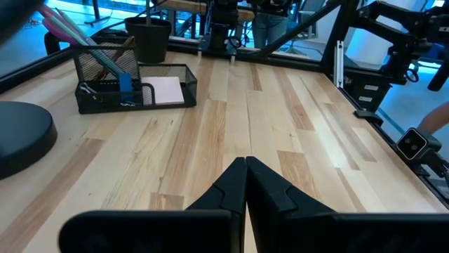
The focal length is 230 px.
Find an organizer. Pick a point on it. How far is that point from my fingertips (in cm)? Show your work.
Where the fingertips would meet: at (247, 168), depth ≈ 11.0 cm
Organizer: at (100, 97), depth ≈ 38.0 cm
Forward = object depth - fingertip depth = 38.0 - 11.0 = 27.0 cm
Right of the fingertips ≈ -22.2 cm
Down from the fingertips ≈ -7.2 cm
Straight-line distance = sqrt(forward^2 + right^2 + down^2) = sqrt(27.0^2 + (-22.2)^2 + (-7.2)^2) = 35.7 cm
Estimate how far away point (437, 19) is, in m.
0.693
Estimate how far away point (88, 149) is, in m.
0.318
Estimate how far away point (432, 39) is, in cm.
71.5
